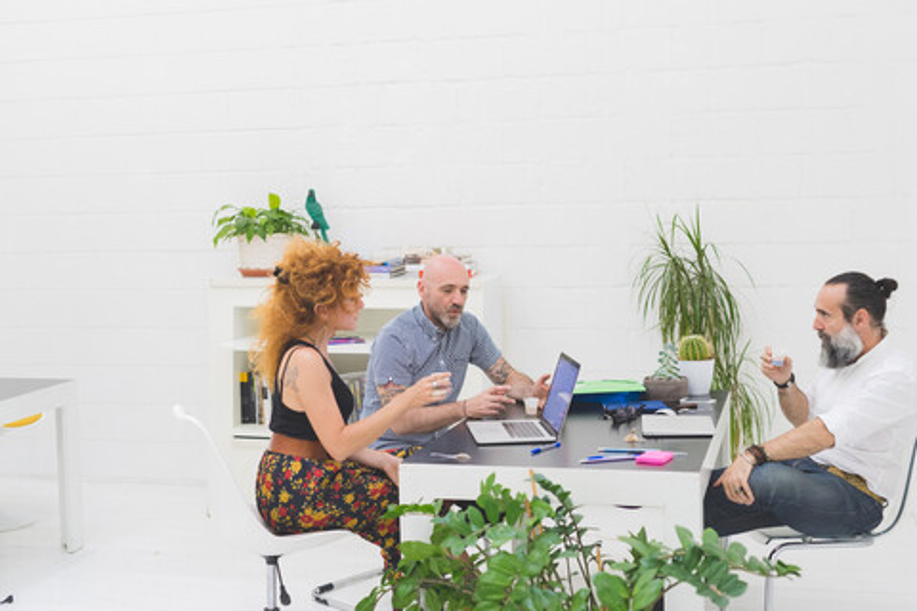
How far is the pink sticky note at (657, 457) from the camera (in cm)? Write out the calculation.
Edges: (635, 457), (673, 457)
Physical size across the view ≈ 9.6 cm
Size in pixels = 673 - 635 = 38 px
Focal length ≈ 1200 px
Distance from the camera = focal length × physical size / size in pixels = 1200 × 9.6 / 38 = 303.2 cm
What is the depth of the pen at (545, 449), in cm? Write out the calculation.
Edges: (530, 453), (561, 443)
Physical size across the view ≈ 8.7 cm
Size in pixels = √((561 - 530)² + (453 - 443)²) = 33 px
Distance from the camera = focal length × physical size / size in pixels = 1200 × 8.7 / 33 = 316.4 cm
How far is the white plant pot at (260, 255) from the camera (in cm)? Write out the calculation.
Edges: (236, 240), (291, 240)
Physical size across the view ≈ 24.7 cm
Size in pixels = 291 - 236 = 55 px
Distance from the camera = focal length × physical size / size in pixels = 1200 × 24.7 / 55 = 538.9 cm
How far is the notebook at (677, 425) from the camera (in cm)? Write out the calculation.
Edges: (640, 426), (715, 426)
Physical size across the view ≈ 21.7 cm
Size in pixels = 715 - 640 = 75 px
Distance from the camera = focal length × physical size / size in pixels = 1200 × 21.7 / 75 = 347.2 cm
